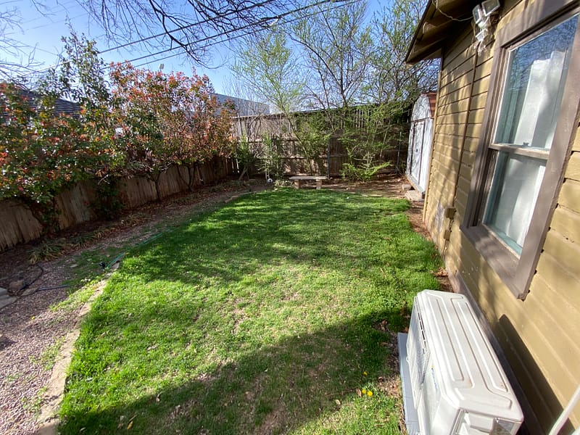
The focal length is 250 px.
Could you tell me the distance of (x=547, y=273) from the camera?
4.07 feet

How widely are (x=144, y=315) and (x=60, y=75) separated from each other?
5081 millimetres

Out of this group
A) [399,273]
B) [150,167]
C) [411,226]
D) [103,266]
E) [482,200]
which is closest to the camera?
[482,200]

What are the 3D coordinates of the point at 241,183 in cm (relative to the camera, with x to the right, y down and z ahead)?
(-179, -126, 906)

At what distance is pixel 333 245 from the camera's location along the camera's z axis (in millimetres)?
3805

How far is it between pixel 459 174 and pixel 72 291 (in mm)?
4811

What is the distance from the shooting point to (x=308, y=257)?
349cm

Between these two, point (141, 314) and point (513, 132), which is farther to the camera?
point (141, 314)

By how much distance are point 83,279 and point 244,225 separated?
251 cm

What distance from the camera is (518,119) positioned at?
1792 millimetres

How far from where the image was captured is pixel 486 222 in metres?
2.18

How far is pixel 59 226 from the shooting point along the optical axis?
4.67 m

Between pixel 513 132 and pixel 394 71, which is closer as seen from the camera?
pixel 513 132

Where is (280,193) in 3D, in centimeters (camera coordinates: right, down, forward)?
(-29, -73, 741)

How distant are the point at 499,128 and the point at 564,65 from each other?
0.69 metres

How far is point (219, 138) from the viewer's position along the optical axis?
7.91 meters

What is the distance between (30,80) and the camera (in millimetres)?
3318

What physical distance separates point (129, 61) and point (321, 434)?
756 centimetres

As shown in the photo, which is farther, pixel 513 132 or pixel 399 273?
pixel 399 273

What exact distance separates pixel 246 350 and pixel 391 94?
879cm

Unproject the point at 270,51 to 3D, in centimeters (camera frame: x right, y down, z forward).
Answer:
(-64, -528, 789)

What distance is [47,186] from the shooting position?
3945 mm

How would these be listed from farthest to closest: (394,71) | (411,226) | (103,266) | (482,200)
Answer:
(394,71)
(411,226)
(103,266)
(482,200)
